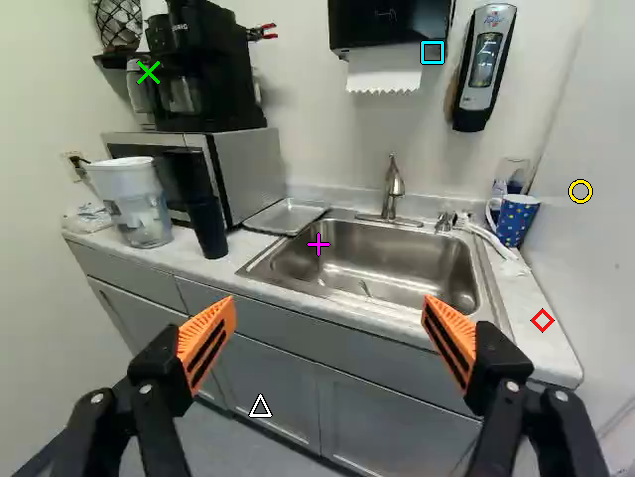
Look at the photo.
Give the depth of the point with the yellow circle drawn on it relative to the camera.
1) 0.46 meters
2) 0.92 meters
1) 0.46 meters
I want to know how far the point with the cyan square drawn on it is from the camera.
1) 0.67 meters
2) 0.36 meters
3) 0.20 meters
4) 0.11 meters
1) 0.67 meters
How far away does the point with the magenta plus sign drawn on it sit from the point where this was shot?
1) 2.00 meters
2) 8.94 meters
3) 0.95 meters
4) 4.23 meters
3) 0.95 meters
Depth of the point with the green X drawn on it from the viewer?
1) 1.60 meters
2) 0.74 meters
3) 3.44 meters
2) 0.74 meters
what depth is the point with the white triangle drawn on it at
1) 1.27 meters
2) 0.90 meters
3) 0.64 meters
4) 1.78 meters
2) 0.90 meters
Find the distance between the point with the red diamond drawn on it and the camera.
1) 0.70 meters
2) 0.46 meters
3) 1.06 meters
2) 0.46 meters
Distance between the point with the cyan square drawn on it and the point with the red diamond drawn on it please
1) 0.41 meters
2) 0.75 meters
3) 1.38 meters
2) 0.75 meters
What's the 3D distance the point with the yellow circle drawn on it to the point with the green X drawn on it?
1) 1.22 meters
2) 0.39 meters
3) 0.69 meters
1) 1.22 meters
